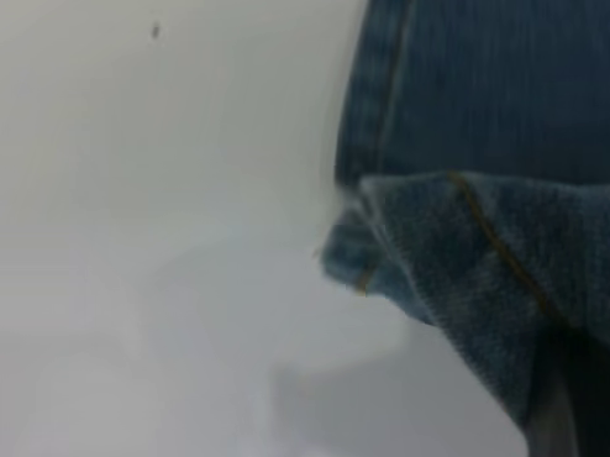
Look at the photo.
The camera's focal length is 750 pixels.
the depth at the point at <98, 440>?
Somewhere near 29.4 cm.

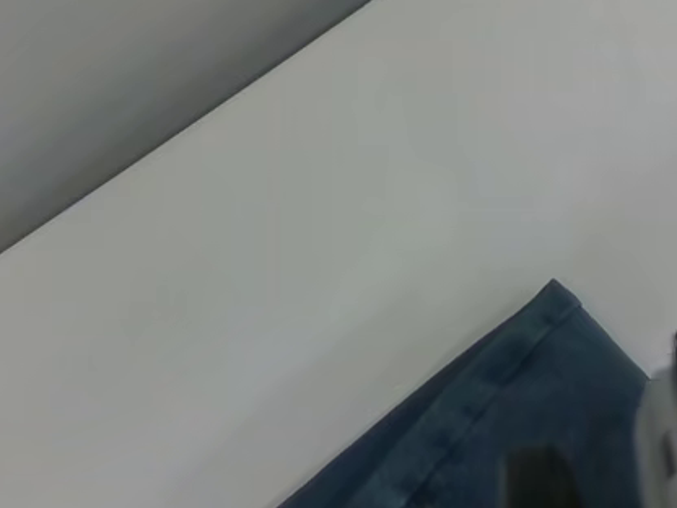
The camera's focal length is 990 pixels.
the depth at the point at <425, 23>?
Somewhere near 45.3 cm.

